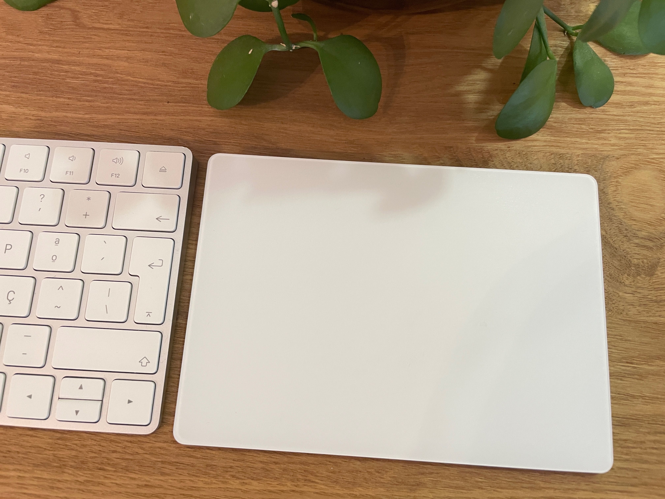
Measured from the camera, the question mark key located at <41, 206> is 23 centimetres away.
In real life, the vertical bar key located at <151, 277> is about 3 centimetres long.
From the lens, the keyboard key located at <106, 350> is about 22 centimetres away.
